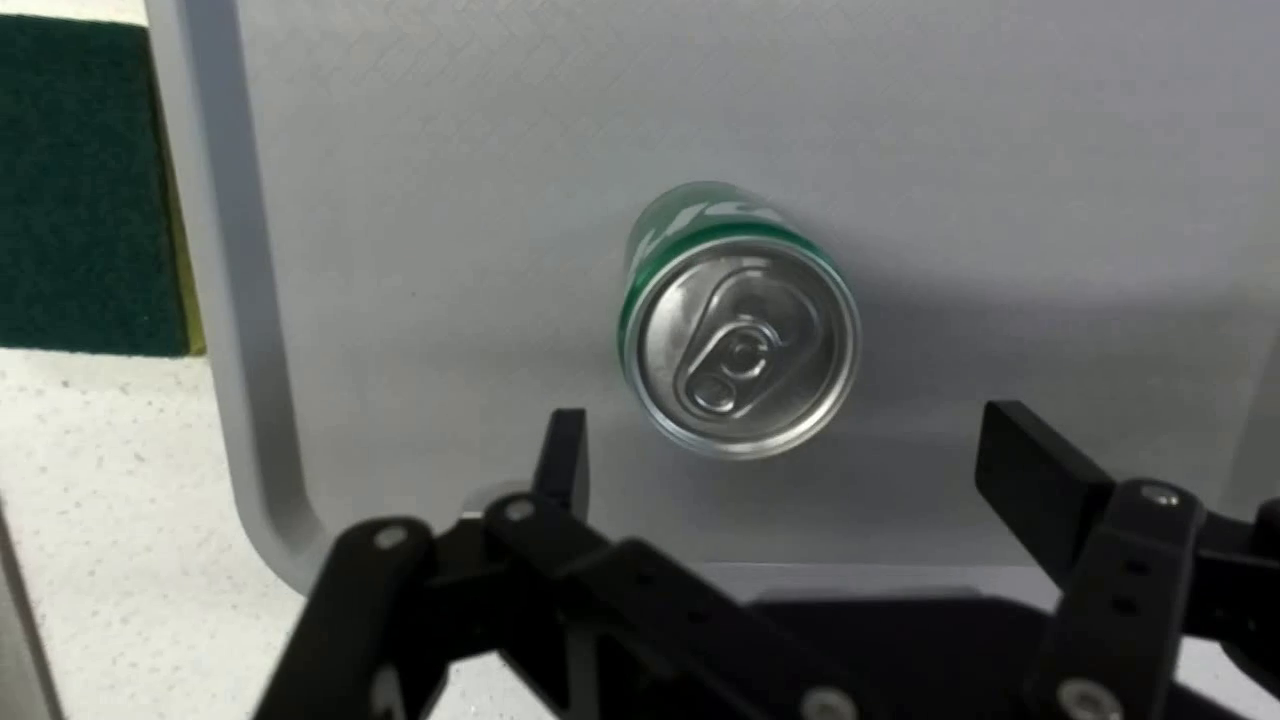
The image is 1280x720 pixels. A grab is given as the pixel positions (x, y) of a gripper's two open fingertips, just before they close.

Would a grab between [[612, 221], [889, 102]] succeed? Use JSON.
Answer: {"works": false, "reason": "slips"}

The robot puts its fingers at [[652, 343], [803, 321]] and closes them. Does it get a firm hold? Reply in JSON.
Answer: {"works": false, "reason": "too_narrow"}

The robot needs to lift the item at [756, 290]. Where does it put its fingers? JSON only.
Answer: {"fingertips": [[594, 368], [864, 255]]}

